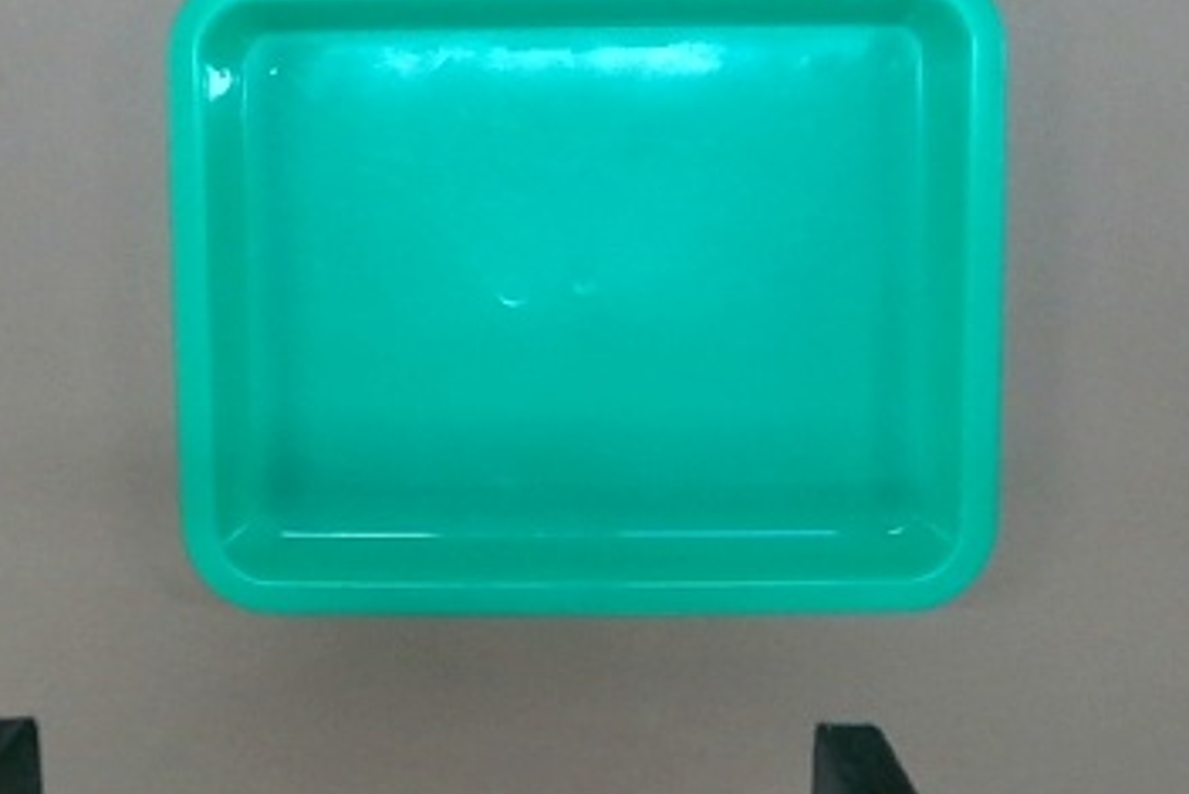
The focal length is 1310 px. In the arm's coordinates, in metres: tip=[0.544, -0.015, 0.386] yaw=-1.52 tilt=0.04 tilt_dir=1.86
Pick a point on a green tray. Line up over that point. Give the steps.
Green tray: at (589, 268)
Where the gripper would land: (526, 311)
Gap right in the picture: about 0.027 m
Gap up in the picture: about 0.019 m
Picture right, in the arm's axes = (cos(yaw), sin(yaw)) = (cos(-1.52), sin(-1.52)) = (0.051, -0.999)
Picture up, in the arm's axes = (-sin(yaw), cos(yaw)) = (0.999, 0.051)
Move = gap right * picture right + gap up * picture up = 0.027 * (0.051, -0.999) + 0.019 * (0.999, 0.051) = (0.020, -0.026) m
Target = tip + move = (0.544, -0.015) + (0.020, -0.026) = (0.564, -0.041) m
Distance to move = sqrt(0.020^2 + (-0.026)^2) = 0.033 m
Lined up before the move (within 0.02 m)? 0.033 >= 0.02, so no
